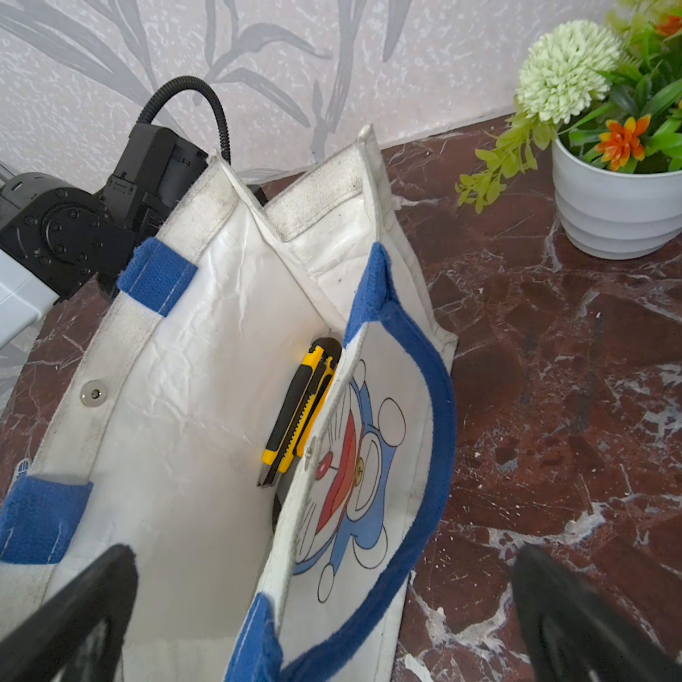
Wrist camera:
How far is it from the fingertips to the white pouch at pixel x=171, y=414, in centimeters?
21.2 cm
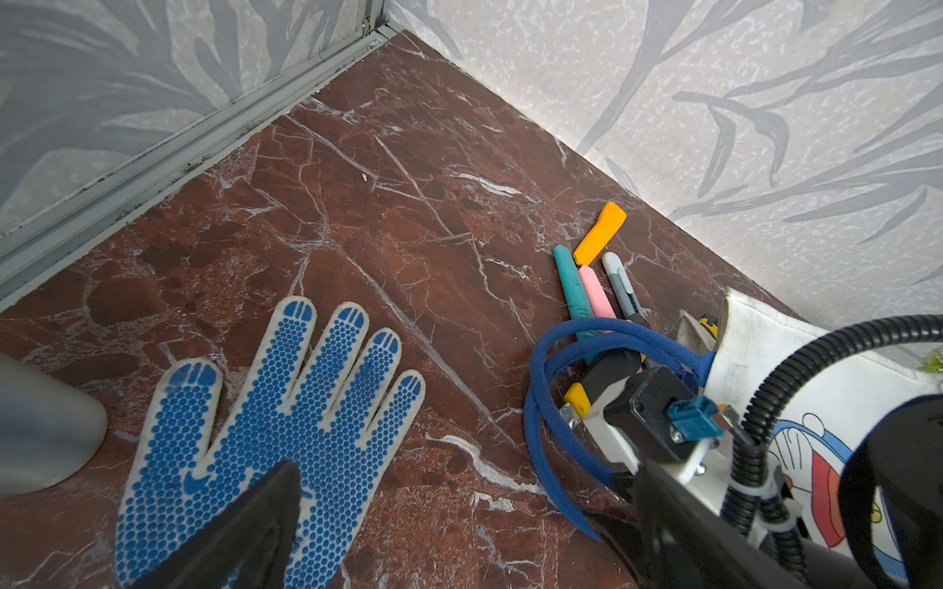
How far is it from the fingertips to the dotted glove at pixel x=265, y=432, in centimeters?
17.5 cm
